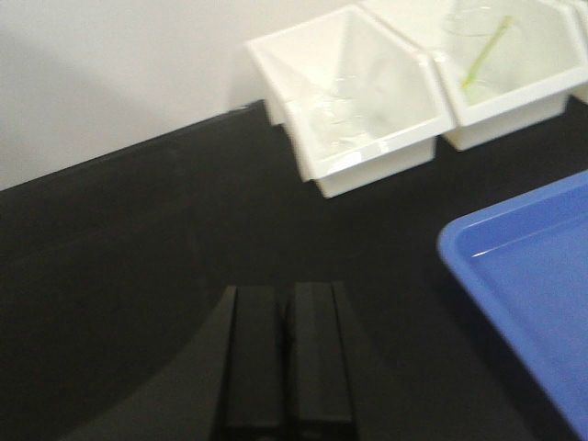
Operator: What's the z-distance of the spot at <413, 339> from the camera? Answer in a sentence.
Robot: I'd say 36.9 cm.
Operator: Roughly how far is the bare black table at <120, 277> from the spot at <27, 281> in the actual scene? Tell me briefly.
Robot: About 12.2 cm.
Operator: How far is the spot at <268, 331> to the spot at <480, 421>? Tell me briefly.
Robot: 28.8 cm
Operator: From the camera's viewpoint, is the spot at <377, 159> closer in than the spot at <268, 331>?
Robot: No
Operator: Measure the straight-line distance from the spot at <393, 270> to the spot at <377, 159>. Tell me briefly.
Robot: ~12.6 cm
